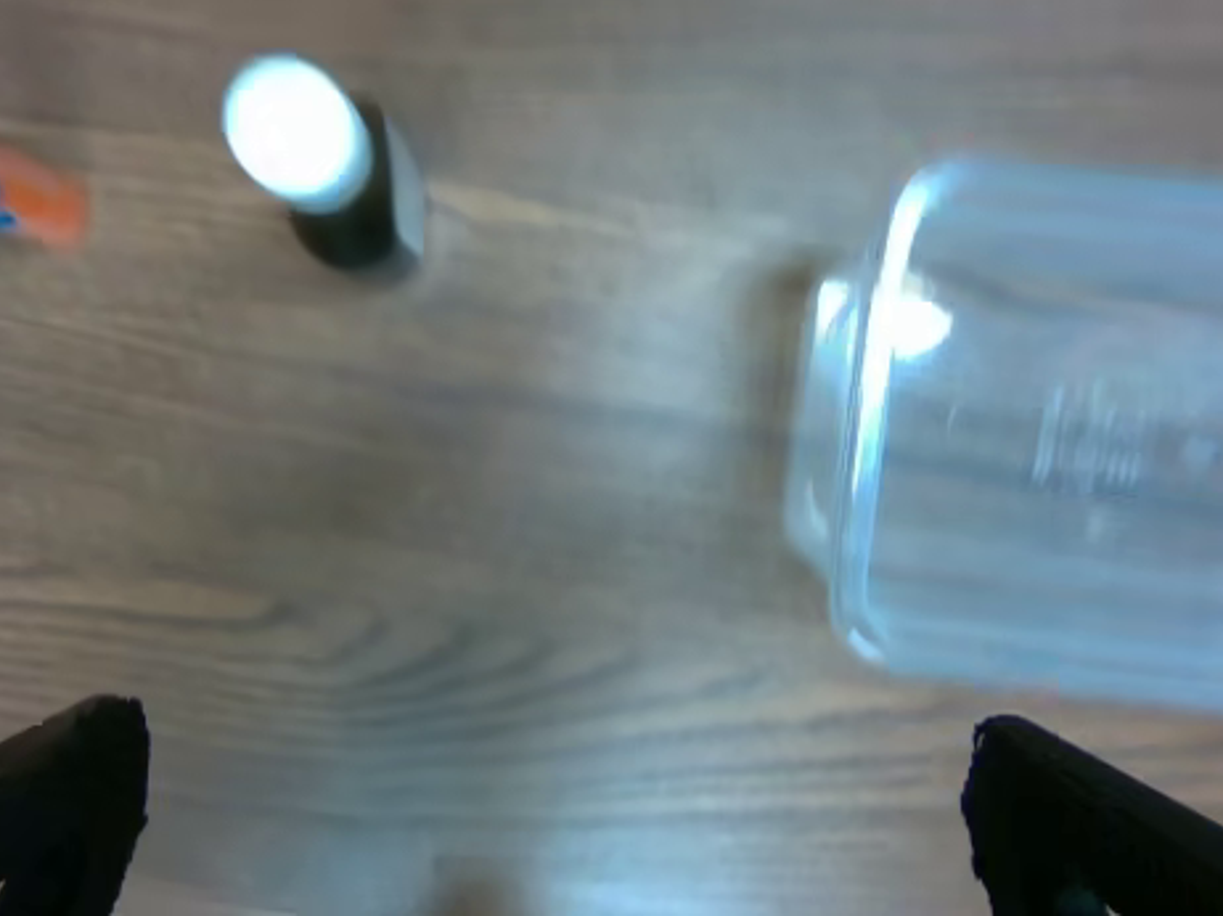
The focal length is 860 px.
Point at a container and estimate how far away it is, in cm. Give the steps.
Position in the image: (1094, 469)
Edges: (1084, 692), (1130, 175)
Size in the image = sqrt((1130 - 1084)^2 + (692 - 175)^2) = 519 px
Actual size: about 19.2 cm
Distance from the camera = focal length * actual size / size in the image = 860 * 19.2 / 519 = 31.8 cm
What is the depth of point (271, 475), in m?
0.317
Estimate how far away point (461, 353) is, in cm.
31.4
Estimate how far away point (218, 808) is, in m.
0.325
